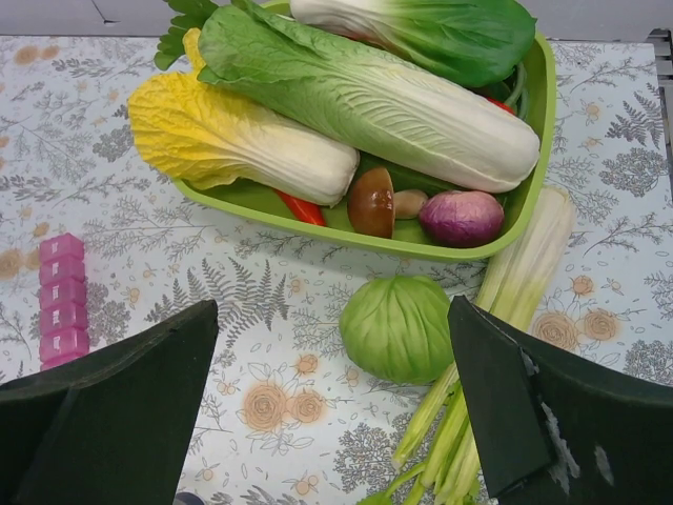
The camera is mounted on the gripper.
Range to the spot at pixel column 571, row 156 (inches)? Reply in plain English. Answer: The spot at pixel column 571, row 156 has a depth from the camera of 17.5 inches.
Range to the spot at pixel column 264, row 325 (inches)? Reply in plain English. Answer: The spot at pixel column 264, row 325 has a depth from the camera of 16.5 inches.
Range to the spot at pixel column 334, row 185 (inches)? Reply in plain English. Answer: The spot at pixel column 334, row 185 has a depth from the camera of 14.8 inches.
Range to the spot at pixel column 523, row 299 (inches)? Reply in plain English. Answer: The spot at pixel column 523, row 299 has a depth from the camera of 14.3 inches.
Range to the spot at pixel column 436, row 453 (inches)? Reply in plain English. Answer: The spot at pixel column 436, row 453 has a depth from the camera of 13.2 inches.
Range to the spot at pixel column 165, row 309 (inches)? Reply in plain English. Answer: The spot at pixel column 165, row 309 has a depth from the camera of 17.3 inches.
